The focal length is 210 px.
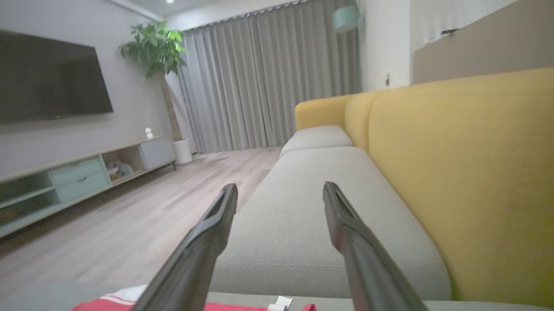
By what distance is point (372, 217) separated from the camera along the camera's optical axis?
564 millimetres

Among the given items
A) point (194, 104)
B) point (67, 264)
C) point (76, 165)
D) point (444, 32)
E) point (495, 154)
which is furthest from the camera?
point (194, 104)

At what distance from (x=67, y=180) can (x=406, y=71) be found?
107.40 inches

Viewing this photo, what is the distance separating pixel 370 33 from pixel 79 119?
10.515 ft

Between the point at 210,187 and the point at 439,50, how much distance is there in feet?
6.354

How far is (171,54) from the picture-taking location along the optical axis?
2.750 meters

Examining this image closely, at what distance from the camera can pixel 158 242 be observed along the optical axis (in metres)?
1.259

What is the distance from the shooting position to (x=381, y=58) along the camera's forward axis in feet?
6.553

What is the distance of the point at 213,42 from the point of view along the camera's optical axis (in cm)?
335.4

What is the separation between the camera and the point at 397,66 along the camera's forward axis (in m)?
1.596

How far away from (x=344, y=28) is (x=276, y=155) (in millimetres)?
1779

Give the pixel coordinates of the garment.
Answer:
(242, 310)

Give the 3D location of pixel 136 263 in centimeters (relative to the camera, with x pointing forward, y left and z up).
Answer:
(108.8, 73.3, -47.4)

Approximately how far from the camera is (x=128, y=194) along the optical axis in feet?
7.314

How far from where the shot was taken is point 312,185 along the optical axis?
0.795 meters

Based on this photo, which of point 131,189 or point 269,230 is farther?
point 131,189

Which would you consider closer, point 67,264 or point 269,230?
point 269,230

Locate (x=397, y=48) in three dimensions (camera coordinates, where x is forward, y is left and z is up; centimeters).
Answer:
(154.9, -89.6, 92.3)
